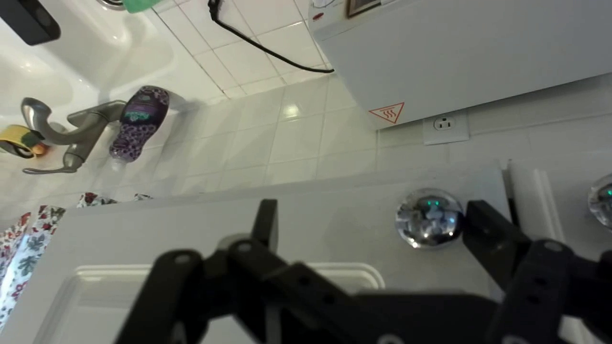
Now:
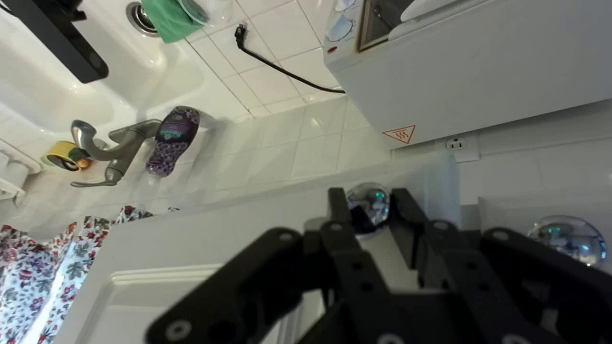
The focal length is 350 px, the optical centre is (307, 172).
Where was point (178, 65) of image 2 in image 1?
[144, 42]
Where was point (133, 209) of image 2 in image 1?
[94, 196]
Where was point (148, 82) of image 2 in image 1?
[112, 60]
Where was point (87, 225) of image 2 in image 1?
[42, 216]
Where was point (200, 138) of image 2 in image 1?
[170, 122]
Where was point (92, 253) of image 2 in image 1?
[46, 247]
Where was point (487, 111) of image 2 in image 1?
[480, 87]
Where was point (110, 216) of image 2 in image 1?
[69, 205]
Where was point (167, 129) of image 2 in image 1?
[133, 110]
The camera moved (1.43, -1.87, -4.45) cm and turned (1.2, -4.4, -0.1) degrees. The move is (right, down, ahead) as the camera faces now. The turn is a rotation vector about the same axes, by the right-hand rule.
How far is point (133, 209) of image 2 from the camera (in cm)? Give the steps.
Match in image 1: (94, 196)
Lens distortion: small
Corrected for the turn = (94, 196) rotated by (-1.2, 4.4, 0.1) degrees = (129, 202)
Disparity in y = 202 - 209 = -7 px, too small to triangulate
Estimated depth ≈ 77.8 cm
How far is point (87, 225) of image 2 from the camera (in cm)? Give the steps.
Match in image 1: (42, 216)
Lens distortion: small
Corrected for the turn = (42, 216) rotated by (-1.2, 4.4, 0.1) degrees = (81, 221)
Disparity in x = 81 - 87 = -6 px, too small to triangulate
Estimated depth ≈ 88.3 cm
